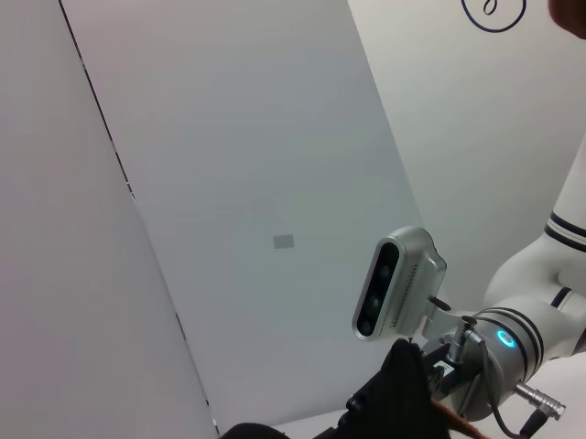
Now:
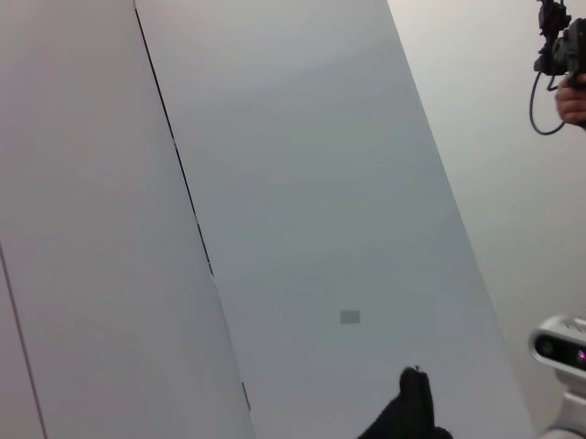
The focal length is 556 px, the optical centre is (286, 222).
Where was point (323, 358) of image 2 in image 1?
[258, 284]
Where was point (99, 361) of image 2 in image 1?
[14, 305]
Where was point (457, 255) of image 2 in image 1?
[389, 174]
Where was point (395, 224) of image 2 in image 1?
[326, 144]
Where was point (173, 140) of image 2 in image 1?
[80, 57]
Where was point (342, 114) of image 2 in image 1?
[268, 26]
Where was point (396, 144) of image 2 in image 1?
[325, 59]
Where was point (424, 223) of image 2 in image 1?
[356, 142]
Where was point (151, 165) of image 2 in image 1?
[56, 86]
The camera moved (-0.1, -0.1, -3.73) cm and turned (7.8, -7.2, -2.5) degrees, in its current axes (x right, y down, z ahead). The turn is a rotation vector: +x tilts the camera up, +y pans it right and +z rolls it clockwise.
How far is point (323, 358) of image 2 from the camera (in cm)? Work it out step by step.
Match in image 1: (258, 284)
Lens distortion: small
Without the rotation = (258, 284) rotated by (-7.8, 7.2, 2.5) degrees = (324, 363)
Shift in y = 363 − 358 = 5 px, too small to triangulate
Estimated depth ≈ 88.5 cm
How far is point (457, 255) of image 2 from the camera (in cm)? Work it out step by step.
Match in image 1: (389, 174)
Lens distortion: small
Without the rotation = (389, 174) rotated by (-7.8, 7.2, 2.5) degrees = (464, 256)
Shift in x = 464 − 457 = 7 px, too small to triangulate
Estimated depth ≈ 83.6 cm
